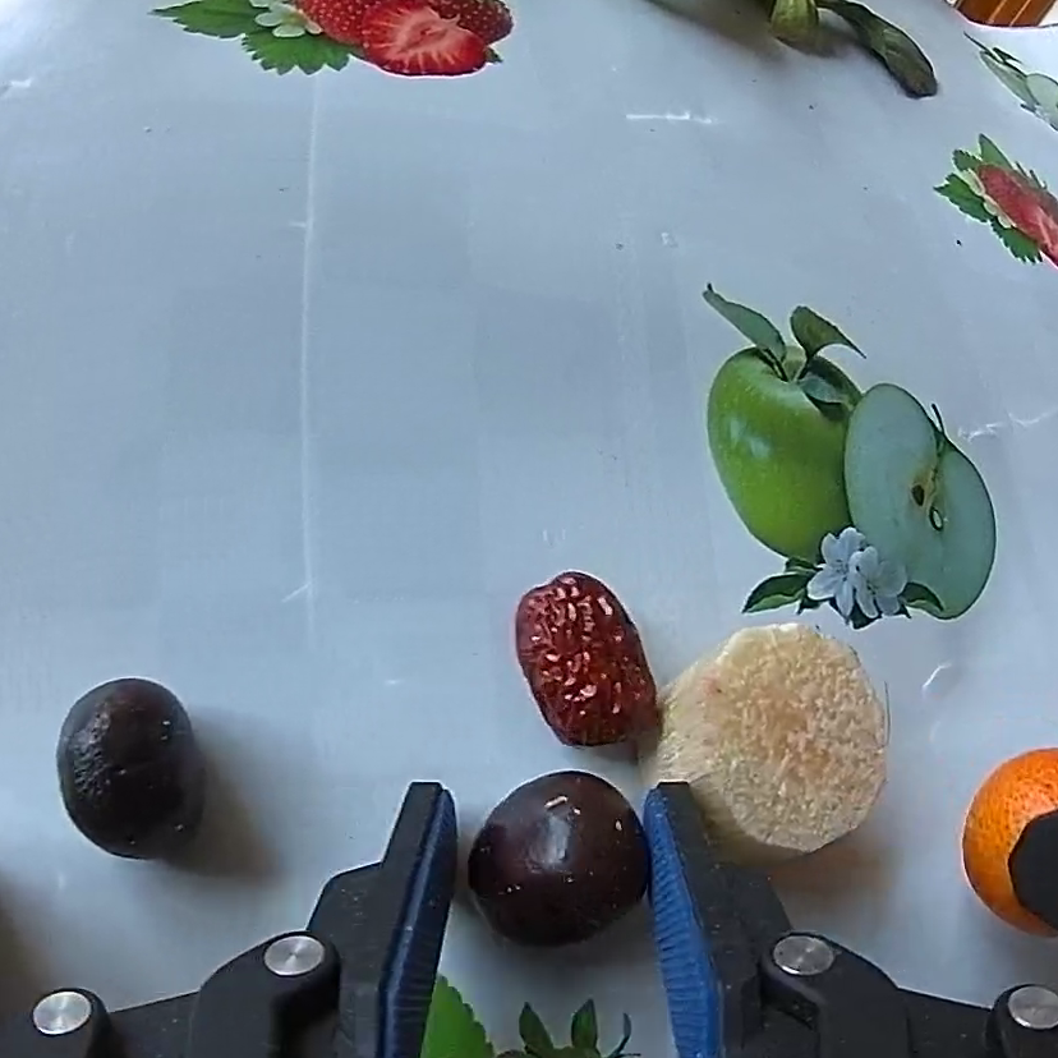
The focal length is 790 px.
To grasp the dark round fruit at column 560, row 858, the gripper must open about 28 mm.
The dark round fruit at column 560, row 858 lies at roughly 111 mm from the camera.
